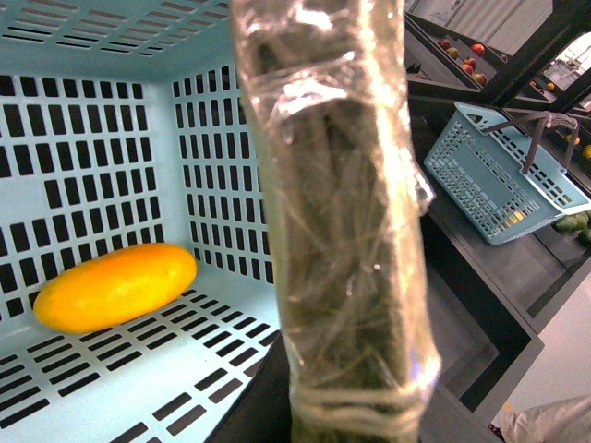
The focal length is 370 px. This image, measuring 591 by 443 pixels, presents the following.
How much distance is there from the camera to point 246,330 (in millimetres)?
276

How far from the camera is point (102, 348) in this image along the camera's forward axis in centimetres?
25.9

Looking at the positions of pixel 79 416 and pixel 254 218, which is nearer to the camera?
pixel 79 416

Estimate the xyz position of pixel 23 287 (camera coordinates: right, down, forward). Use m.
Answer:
(-0.200, 0.045, 0.269)

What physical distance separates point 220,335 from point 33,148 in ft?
0.618

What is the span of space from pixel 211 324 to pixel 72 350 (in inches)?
3.82

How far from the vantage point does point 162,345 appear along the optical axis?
0.262 meters

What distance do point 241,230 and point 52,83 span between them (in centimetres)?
17.4

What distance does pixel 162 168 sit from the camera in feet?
1.087

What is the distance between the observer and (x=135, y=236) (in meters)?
0.327

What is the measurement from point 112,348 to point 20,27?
8.02 inches

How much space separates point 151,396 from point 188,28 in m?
0.230

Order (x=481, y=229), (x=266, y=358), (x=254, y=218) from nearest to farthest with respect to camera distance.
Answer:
(x=266, y=358) → (x=254, y=218) → (x=481, y=229)

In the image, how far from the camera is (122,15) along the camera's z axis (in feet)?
0.653

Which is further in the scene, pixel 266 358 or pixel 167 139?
pixel 167 139

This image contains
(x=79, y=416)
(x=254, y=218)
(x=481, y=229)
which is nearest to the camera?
(x=79, y=416)

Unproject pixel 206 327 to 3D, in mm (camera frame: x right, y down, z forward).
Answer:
(-68, 77, 280)

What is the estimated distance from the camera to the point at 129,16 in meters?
0.202

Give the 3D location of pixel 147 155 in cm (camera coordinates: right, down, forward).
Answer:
(-12.9, -6.2, 32.2)

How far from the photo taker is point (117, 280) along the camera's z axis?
0.277 meters

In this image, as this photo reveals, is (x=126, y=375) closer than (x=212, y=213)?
Yes

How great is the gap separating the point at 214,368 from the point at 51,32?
225mm

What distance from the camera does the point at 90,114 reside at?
11.10 inches
